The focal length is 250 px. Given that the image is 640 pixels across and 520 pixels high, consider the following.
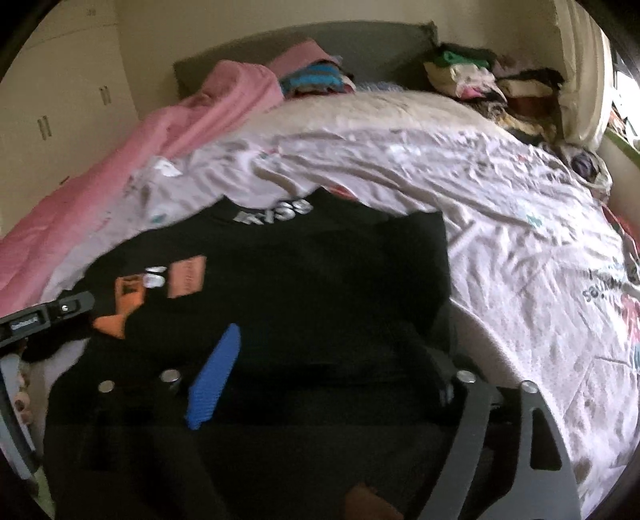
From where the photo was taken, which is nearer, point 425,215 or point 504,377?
point 504,377

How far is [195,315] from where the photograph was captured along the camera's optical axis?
0.189 m

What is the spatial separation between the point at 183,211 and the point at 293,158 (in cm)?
23.1

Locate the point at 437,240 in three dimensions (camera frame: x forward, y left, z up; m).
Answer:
(0.206, -0.109, 0.020)

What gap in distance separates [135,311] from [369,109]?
0.998 metres

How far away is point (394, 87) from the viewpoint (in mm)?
1316

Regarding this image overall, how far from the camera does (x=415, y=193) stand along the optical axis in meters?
0.304

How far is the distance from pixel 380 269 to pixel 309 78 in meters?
1.489

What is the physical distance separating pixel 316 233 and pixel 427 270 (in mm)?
115

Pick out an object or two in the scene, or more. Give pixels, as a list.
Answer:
- headboard (360, 44)

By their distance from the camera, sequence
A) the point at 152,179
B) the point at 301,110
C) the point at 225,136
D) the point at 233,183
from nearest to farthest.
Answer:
the point at 233,183, the point at 152,179, the point at 225,136, the point at 301,110

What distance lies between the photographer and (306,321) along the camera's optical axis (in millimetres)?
181

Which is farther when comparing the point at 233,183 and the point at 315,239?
the point at 233,183

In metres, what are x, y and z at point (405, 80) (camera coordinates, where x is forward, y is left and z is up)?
(1.360, -0.638, 1.339)

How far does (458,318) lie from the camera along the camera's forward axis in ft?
0.533

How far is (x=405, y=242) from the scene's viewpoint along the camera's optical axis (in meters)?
0.214

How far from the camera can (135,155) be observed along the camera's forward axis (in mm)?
529

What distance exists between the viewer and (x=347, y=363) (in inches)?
6.01
